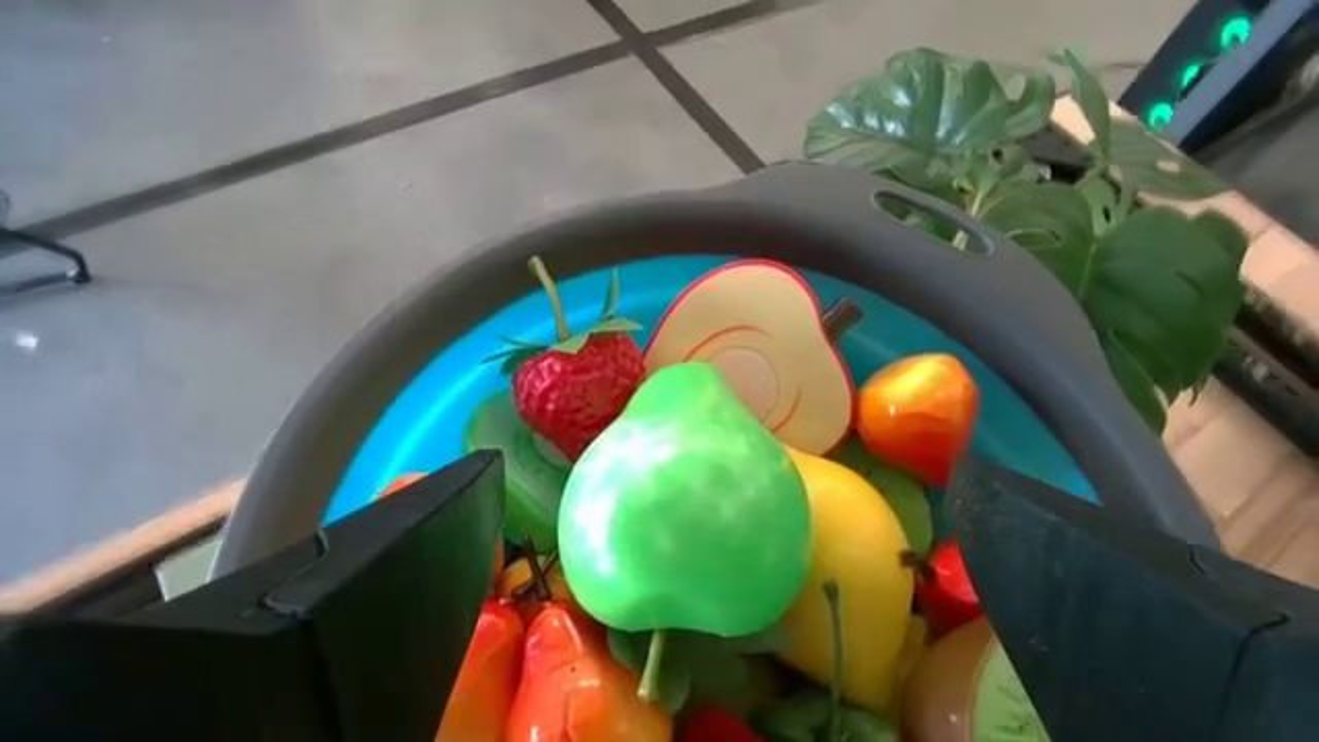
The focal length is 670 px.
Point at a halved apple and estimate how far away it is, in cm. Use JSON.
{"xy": [759, 369], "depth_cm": 17.0}
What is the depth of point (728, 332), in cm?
16.9
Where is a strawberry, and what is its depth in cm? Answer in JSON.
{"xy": [580, 388], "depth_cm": 15.0}
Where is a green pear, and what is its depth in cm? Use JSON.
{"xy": [681, 514], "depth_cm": 11.4}
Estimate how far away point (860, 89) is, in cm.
26.3
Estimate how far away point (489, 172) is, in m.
1.657
